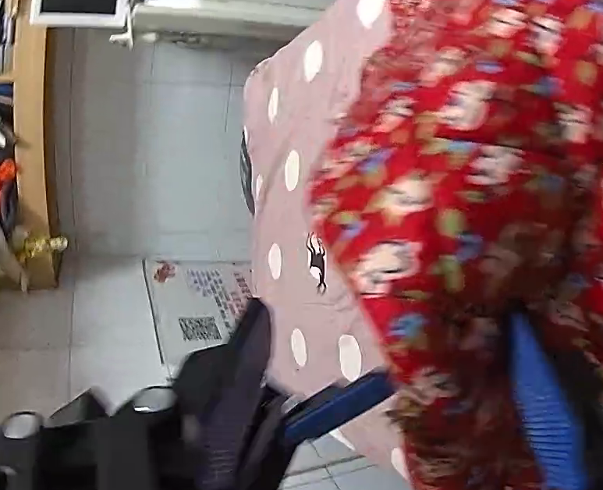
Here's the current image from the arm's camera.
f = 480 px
Q1. In three-dimensional space, how far apart are the spot at (125,427) and the spot at (114,398)? In inches, please. Tell me briefly.
A1. Just about 43.3 in.

Q2. How much larger is the depth of the spot at (114,398) than that of the spot at (69,449)? In inches, please. Tell me briefly.
A2. That's about 37.7 in.

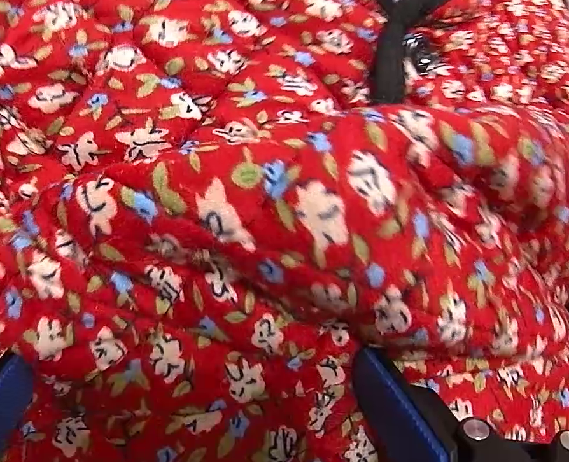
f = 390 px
Q3. In three-dimensional space, how far apart are the spot at (21,412) and the spot at (204,289)? In inches, please. Tell me briefly.
A3. Just about 2.4 in.

